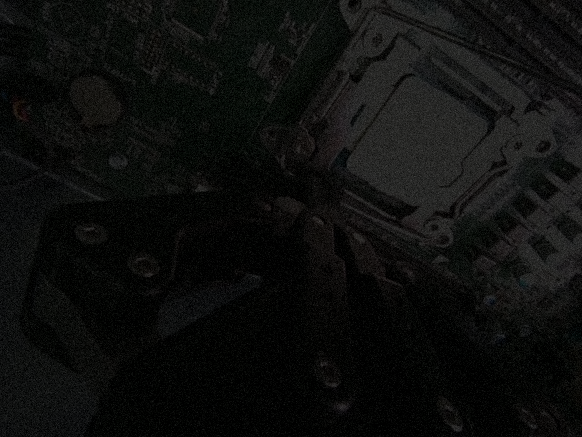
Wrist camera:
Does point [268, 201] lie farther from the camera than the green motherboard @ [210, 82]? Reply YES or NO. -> NO.
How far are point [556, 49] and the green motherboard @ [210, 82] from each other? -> About 123 millimeters.
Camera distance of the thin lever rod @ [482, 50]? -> About 123 millimeters.
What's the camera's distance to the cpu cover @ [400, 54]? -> About 122 millimeters.
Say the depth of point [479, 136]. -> About 135 millimeters.
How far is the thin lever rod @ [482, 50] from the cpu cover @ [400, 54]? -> About 29 millimeters.
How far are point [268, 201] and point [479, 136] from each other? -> About 85 millimeters.
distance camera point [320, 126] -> About 139 millimeters.
